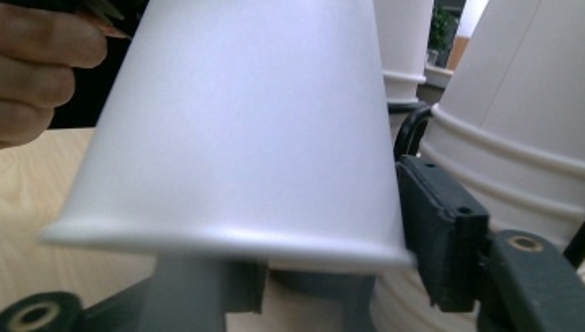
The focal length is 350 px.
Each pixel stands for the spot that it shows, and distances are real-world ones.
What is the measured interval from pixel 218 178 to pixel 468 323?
0.466ft

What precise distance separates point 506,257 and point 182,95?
6.8 centimetres

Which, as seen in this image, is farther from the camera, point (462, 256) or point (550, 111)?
point (550, 111)

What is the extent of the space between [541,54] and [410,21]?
0.081m

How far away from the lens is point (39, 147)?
371 millimetres

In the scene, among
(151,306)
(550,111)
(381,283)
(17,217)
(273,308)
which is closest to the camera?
(151,306)

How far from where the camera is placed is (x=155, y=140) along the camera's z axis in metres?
0.062

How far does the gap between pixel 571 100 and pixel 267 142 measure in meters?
0.117

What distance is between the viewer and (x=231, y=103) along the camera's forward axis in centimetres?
6.7

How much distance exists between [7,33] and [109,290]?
0.142 meters

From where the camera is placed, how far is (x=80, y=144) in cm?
39.3

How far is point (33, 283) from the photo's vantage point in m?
0.203

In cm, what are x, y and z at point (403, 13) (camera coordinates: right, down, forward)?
(6.0, -8.2, 18.6)

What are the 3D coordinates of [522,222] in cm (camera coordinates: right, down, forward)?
(8.9, 2.2, 13.2)

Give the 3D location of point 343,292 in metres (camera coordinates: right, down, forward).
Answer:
(0.034, 0.084, 0.234)

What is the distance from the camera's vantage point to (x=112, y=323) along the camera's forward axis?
0.064m

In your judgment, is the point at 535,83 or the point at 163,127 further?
the point at 535,83

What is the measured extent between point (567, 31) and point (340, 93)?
3.57 inches

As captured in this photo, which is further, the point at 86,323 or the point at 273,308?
the point at 273,308

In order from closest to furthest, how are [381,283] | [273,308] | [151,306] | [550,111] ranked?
[151,306]
[550,111]
[381,283]
[273,308]

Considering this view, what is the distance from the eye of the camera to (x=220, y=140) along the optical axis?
64 mm

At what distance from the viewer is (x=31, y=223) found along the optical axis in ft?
0.827

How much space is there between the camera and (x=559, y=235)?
0.426ft
